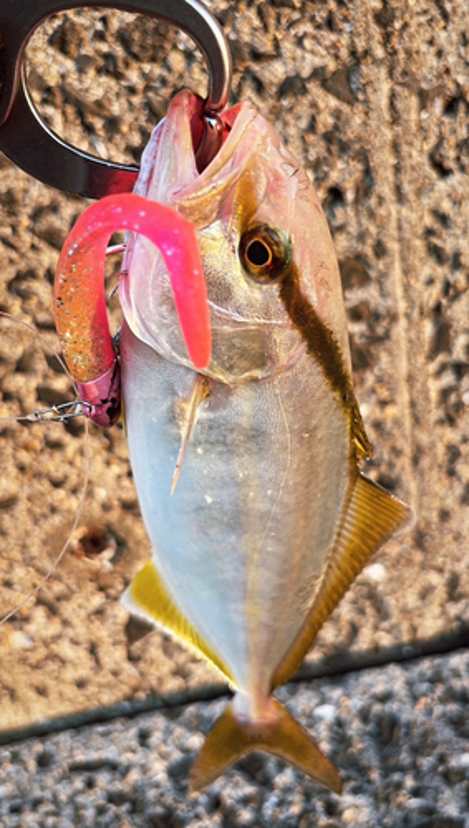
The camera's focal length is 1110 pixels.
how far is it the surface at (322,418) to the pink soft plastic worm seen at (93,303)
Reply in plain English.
Straight-line distance, the surface at (322,418) to the pink soft plastic worm seen at (93,303): 4.1 in.
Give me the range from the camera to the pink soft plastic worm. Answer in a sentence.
Seen from the camera, the pink soft plastic worm lies at a depth of 15.4 in.
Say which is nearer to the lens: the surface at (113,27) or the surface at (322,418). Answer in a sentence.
In the depth comparison of the surface at (113,27) and the surface at (322,418), the closer one is the surface at (322,418).
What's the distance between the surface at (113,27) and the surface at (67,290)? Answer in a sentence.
distance from the surface at (113,27) to the surface at (67,290) is roughly 8.6 in
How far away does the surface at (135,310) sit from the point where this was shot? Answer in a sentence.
The range from the camera to the surface at (135,310) is 15.7 in.
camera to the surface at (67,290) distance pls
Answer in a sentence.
The surface at (67,290) has a depth from the camera of 15.2 in.
